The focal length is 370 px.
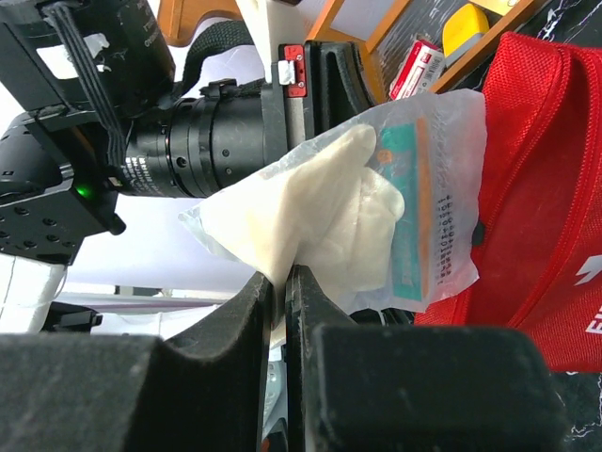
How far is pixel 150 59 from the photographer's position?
0.167 m

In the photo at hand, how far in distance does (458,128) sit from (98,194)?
0.184 m

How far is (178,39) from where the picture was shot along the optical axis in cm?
42.4

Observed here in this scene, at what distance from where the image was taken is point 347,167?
132 mm

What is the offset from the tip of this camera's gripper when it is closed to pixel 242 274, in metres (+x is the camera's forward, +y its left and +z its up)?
(0.618, 0.115, -0.076)

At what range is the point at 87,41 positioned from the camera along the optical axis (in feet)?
0.482

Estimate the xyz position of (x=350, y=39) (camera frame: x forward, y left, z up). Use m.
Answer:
(0.529, -0.070, 0.273)

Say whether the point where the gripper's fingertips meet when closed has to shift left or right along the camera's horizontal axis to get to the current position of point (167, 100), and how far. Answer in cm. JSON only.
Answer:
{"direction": "left", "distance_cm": 6.0}

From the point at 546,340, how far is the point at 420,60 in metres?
0.318

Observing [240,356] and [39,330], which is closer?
[240,356]

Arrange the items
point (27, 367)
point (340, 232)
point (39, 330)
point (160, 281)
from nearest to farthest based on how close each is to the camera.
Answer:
point (27, 367) < point (340, 232) < point (39, 330) < point (160, 281)

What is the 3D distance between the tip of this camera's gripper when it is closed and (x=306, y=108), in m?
0.069

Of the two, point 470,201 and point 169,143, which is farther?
point 169,143

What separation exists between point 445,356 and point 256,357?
6.3cm

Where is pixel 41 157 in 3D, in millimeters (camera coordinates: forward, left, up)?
(193, 137, 38)

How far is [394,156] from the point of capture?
0.135m

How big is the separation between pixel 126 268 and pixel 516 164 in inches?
27.44

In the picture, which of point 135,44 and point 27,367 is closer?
point 27,367

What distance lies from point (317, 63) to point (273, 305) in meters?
0.100

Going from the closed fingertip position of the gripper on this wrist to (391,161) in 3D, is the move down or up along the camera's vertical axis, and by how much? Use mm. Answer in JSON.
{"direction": "up", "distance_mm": 42}

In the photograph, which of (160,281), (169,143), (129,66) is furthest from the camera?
(160,281)

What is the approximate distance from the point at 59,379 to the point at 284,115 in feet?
0.462

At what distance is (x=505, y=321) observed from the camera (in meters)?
0.197

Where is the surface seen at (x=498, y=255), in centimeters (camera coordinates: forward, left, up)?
(18.1, -9.7, -1.3)

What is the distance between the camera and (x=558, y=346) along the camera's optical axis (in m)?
0.220

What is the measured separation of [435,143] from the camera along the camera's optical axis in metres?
0.138

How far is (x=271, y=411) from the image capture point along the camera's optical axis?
754 millimetres
